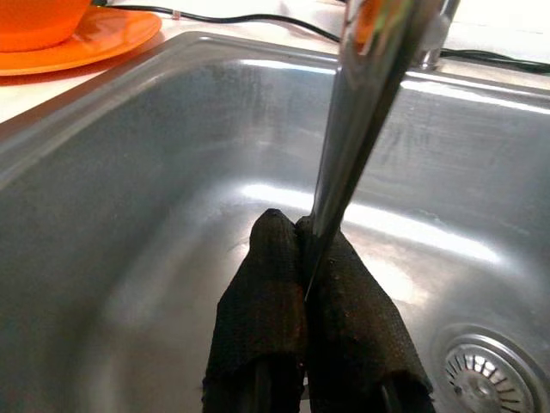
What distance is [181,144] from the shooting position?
344mm

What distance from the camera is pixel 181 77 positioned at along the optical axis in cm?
32.0

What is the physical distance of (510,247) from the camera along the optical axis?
39.0 centimetres

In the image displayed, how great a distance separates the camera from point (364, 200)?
42.3cm

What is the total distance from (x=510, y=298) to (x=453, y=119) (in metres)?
0.208

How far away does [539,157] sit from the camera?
0.337 m

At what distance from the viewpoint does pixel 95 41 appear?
0.323 m

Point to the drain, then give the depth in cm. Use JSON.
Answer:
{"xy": [490, 371], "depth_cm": 33.5}

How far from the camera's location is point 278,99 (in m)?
0.370

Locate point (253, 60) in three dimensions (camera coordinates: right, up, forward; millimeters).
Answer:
(-21, 145, 351)

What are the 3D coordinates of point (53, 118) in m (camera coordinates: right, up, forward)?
(-0.146, 0.056, 0.228)

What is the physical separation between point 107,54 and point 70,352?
236 millimetres

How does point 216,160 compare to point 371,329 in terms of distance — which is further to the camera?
point 216,160

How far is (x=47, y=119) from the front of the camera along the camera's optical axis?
8.88 inches

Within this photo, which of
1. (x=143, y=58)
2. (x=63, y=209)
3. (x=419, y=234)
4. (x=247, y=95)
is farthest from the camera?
(x=419, y=234)

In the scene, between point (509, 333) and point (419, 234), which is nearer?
point (509, 333)

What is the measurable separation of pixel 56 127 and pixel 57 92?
0.057m

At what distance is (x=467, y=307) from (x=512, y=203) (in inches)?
4.86
